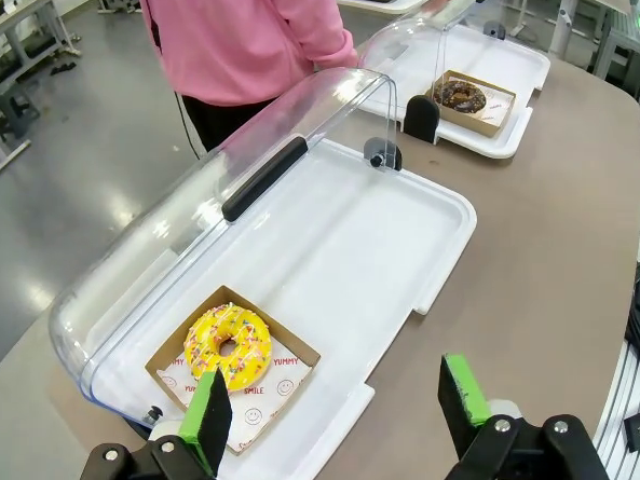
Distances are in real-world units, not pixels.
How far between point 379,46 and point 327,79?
170 millimetres

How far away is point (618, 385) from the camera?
18.75 inches

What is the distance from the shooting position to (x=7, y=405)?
45.25 inches

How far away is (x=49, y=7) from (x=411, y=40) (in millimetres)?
4309

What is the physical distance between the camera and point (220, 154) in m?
0.34

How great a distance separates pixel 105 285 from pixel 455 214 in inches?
16.23

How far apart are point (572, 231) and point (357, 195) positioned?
320 mm

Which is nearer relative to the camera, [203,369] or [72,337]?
[72,337]

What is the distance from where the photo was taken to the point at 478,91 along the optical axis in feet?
2.05

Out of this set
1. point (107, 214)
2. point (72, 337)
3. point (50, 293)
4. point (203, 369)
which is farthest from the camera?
point (107, 214)

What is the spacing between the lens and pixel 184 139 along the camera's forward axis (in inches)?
82.72

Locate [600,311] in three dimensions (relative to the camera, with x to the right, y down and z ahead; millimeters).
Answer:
(363, 89, 408)

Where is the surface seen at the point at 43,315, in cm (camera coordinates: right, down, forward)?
(-128.7, 34.0, 147.5)

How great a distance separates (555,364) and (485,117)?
432 millimetres

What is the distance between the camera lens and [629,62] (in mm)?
1786

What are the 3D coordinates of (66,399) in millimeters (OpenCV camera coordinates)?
(-322, 199, 391)

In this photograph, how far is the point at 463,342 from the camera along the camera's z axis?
0.41 metres

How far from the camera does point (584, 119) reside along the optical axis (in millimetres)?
638

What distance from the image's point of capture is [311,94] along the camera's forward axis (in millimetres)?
381

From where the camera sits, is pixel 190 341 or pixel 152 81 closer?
pixel 190 341

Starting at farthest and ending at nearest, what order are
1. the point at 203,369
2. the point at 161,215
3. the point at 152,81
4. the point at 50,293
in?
1. the point at 152,81
2. the point at 50,293
3. the point at 203,369
4. the point at 161,215

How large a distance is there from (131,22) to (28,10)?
49.38 inches

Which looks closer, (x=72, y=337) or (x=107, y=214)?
(x=72, y=337)
